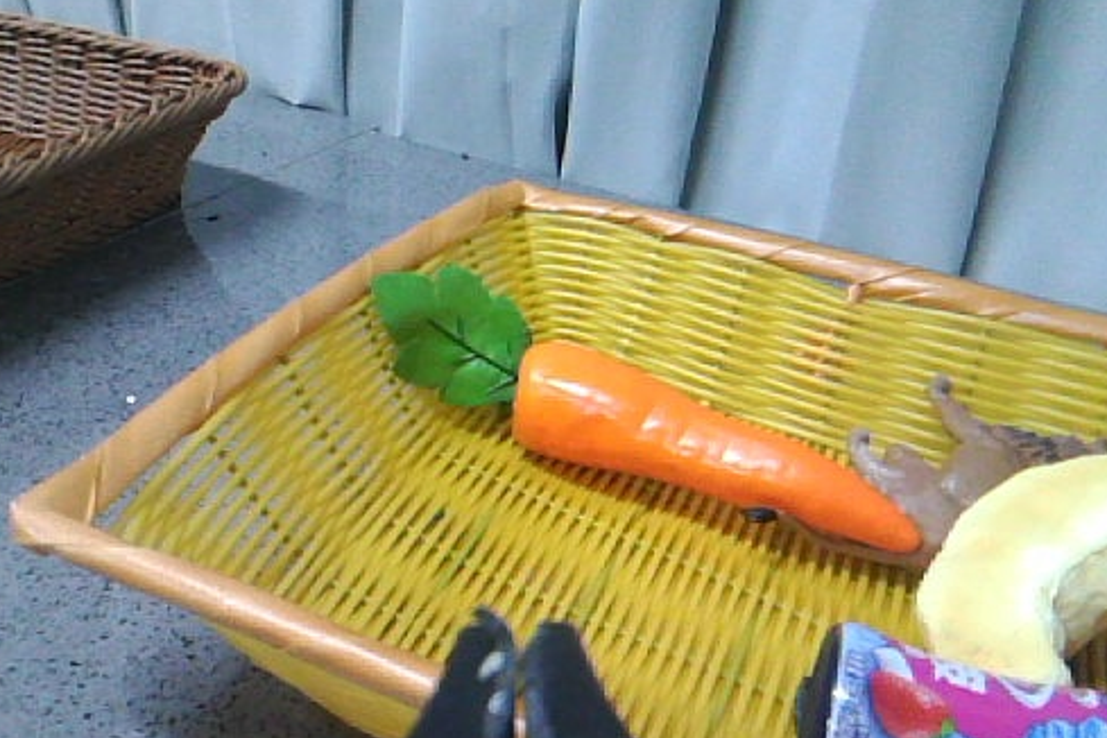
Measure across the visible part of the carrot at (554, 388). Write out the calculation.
Actual span ≈ 17.8 cm
Edge pixels: (373, 296), (861, 545)
Apparent span = √((861 - 373)² + (545 - 296)²) = 548 px
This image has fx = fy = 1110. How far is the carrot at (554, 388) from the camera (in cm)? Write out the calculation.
Distance from the camera = focal length · actual span / apparent span = 1110 · 17.8 / 548 = 36.1 cm
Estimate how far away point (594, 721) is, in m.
0.090
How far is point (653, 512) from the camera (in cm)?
37.8
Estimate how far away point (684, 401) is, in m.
0.372
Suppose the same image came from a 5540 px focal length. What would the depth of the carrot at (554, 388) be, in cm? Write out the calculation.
Distance from the camera = focal length · actual span / apparent span = 5540 · 17.8 / 548 = 179.9 cm
